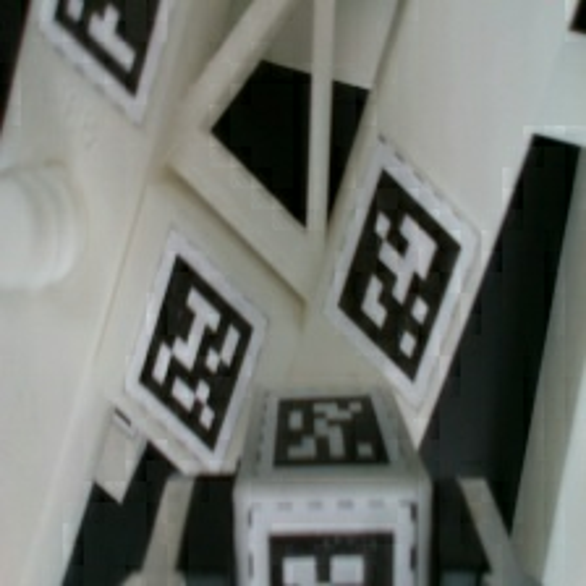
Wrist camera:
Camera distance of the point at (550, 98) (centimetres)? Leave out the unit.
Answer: 14.2
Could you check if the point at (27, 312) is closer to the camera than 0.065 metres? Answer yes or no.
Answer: no
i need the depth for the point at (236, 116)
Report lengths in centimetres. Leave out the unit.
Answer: 18.5
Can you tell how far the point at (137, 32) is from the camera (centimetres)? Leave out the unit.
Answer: 12.5
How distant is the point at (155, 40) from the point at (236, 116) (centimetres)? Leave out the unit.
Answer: 6.2
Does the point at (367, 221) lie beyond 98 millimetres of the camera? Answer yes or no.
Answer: yes
